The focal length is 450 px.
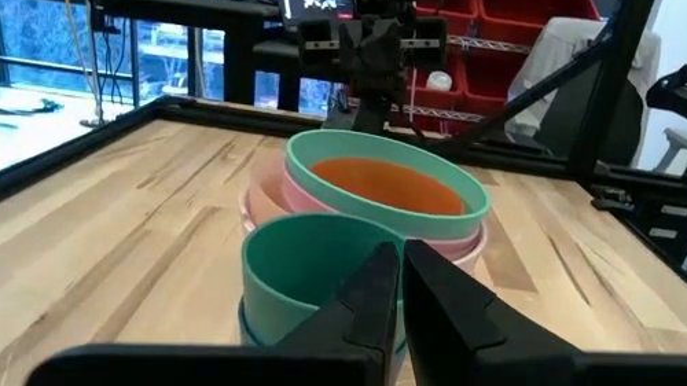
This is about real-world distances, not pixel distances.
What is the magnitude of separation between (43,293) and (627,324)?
0.49 metres

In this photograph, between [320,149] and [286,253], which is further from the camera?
[320,149]

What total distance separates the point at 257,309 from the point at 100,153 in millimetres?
531

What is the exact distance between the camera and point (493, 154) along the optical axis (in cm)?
79.6

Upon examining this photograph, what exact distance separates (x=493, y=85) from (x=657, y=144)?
2.646ft

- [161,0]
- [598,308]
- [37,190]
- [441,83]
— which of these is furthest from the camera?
[441,83]

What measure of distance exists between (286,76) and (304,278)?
921 millimetres

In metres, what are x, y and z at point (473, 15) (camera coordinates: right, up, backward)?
(0.599, 0.818, -2.022)

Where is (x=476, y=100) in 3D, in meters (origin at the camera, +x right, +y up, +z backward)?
(0.656, 0.455, -2.176)

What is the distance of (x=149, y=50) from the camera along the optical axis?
10.295 ft

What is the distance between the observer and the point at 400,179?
0.38m

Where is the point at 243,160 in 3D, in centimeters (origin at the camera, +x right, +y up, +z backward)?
(-14.3, 4.7, -64.4)

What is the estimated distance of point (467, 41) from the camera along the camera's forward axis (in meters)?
2.10

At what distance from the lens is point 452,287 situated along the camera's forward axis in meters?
0.08

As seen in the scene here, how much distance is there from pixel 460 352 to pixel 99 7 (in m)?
1.26

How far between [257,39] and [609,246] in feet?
2.78

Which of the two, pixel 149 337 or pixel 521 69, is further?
pixel 521 69

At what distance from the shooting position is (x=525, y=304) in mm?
406

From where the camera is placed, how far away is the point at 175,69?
10.502ft

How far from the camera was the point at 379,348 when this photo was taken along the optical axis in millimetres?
59

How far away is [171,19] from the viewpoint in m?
1.05

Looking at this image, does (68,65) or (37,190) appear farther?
(68,65)

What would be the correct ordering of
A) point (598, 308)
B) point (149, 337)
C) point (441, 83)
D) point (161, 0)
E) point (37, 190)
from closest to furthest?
point (149, 337) < point (598, 308) < point (37, 190) < point (161, 0) < point (441, 83)
